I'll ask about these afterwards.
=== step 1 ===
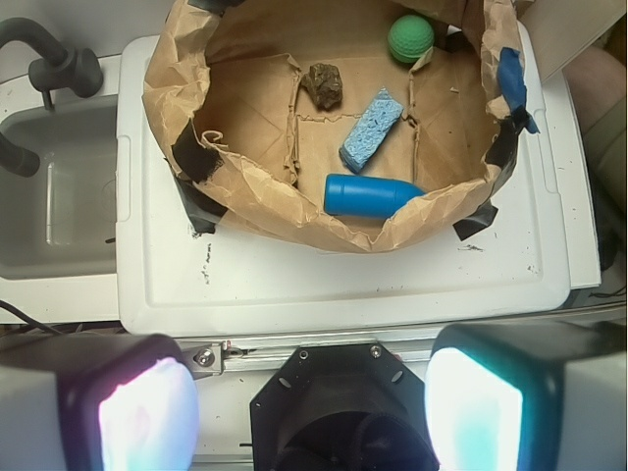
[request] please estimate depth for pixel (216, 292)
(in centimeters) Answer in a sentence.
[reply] The range from the camera to pixel (216, 292) is 28.9cm.
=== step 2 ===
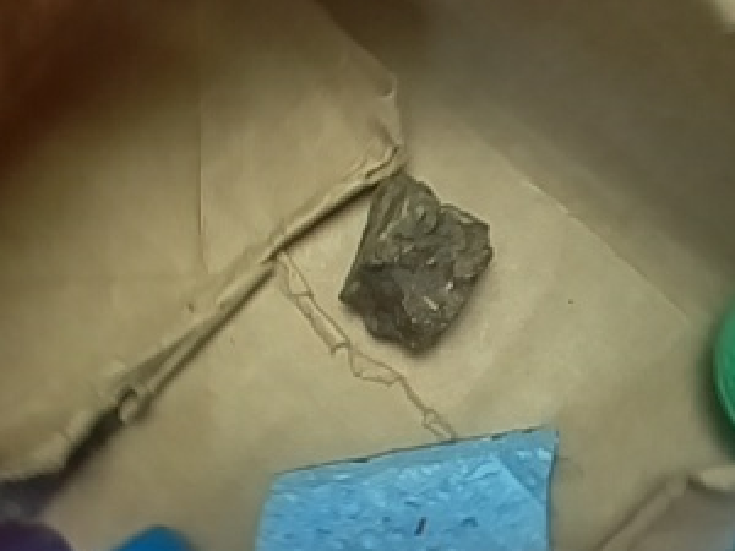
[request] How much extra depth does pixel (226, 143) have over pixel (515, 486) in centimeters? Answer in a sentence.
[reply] Behind pixel (515, 486), at a greater camera distance, sits pixel (226, 143), by 3.4cm.
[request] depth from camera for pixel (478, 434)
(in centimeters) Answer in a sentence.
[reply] In camera coordinates, pixel (478, 434) has a depth of 19.9cm.
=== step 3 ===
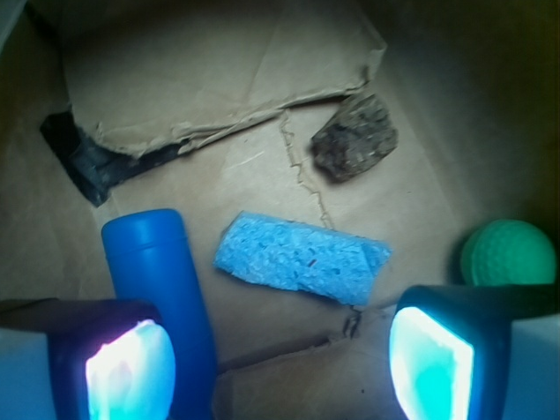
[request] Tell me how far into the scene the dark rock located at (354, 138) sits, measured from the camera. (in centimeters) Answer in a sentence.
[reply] The z-distance from the camera to the dark rock located at (354, 138) is 12.4cm.
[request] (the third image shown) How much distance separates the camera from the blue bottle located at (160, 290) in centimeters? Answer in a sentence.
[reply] The distance from the camera to the blue bottle located at (160, 290) is 10.8cm.
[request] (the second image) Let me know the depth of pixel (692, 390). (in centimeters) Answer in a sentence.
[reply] From where the picture was taken, pixel (692, 390) is about 19.6cm away.
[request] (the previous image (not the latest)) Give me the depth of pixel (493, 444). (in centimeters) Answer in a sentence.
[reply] The image puts pixel (493, 444) at a depth of 18.3cm.
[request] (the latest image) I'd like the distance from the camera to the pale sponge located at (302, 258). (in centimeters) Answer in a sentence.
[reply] The camera is separated from the pale sponge located at (302, 258) by 11.9cm.
